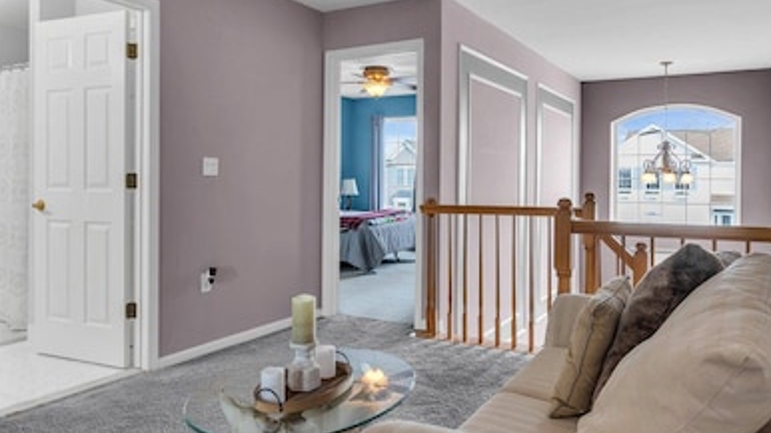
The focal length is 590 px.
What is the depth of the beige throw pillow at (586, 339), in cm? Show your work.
Edge pixels: (614, 278), (562, 418)
True span ≈ 40.0 cm
Span in the image = √((614 − 562)² + (418 − 278)²) = 149 px
Depth = focal length × true span ÷ span in the image = 590 × 40.0 ÷ 149 = 158.4 cm
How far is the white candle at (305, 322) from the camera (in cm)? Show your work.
Edge pixels: (304, 293), (303, 346)
True span ≈ 17.1 cm
Span in the image = √((304 − 303)² + (346 − 293)²) = 53 px
Depth = focal length × true span ÷ span in the image = 590 × 17.1 ÷ 53 = 190.4 cm
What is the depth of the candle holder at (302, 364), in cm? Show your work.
Edge pixels: (304, 344), (304, 392)
True span ≈ 14.8 cm
Span in the image = 392 − 344 = 48 px
Depth = focal length × true span ÷ span in the image = 590 × 14.8 ÷ 48 = 181.9 cm
